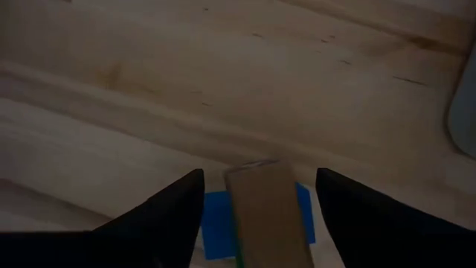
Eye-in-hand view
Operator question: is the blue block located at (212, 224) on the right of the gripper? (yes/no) no
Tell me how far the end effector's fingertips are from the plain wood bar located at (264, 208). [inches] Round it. 1
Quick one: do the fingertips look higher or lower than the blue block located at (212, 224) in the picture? higher
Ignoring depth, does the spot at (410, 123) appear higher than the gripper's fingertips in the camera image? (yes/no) yes
